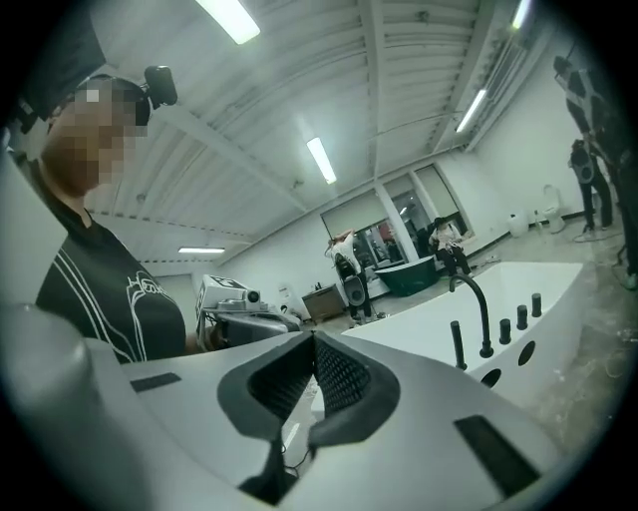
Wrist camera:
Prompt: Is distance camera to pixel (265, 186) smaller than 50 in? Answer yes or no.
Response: No

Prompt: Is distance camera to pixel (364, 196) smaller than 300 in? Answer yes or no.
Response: Yes

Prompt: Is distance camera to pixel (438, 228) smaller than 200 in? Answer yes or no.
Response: Yes

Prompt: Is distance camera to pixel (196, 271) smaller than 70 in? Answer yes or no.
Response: No

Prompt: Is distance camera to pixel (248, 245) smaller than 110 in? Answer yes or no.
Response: No

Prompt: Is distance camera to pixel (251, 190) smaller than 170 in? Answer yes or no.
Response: Yes

